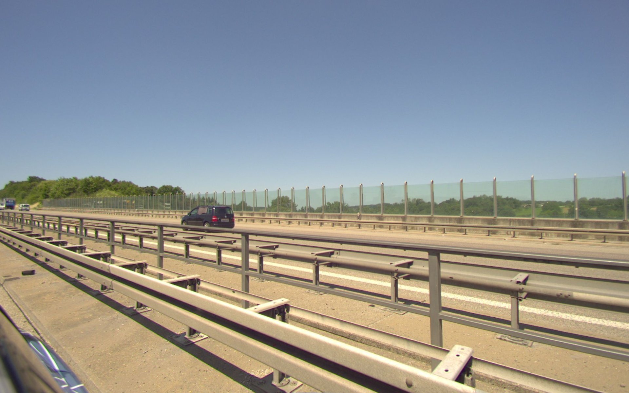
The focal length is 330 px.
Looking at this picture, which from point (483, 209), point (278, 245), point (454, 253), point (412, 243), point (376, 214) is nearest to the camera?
point (454, 253)

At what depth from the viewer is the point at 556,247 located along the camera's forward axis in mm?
14439

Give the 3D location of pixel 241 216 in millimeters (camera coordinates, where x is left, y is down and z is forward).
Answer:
(3708, 1111, 17756)

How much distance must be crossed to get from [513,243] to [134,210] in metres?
59.6

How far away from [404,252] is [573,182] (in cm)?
1348

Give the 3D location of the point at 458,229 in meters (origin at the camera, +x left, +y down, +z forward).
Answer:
(-9.99, 2.24, 21.87)

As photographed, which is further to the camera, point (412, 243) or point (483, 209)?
point (483, 209)

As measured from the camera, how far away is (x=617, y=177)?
17014mm

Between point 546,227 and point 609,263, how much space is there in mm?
9498

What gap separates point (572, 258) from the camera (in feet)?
34.1

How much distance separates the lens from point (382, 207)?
25789 mm

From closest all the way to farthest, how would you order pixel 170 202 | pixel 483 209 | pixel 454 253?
pixel 454 253
pixel 483 209
pixel 170 202

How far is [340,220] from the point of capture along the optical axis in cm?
2688

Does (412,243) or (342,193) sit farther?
(342,193)

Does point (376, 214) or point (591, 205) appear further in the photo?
point (376, 214)

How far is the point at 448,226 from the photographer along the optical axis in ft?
69.6

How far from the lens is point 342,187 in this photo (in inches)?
1133

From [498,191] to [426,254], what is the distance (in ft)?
41.5

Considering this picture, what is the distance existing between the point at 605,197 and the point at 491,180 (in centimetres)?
545

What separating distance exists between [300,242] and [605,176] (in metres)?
16.5

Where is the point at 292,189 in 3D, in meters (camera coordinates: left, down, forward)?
(1.73, -0.56, 32.49)

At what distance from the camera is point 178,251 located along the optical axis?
1046 centimetres

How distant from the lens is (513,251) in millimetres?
12377
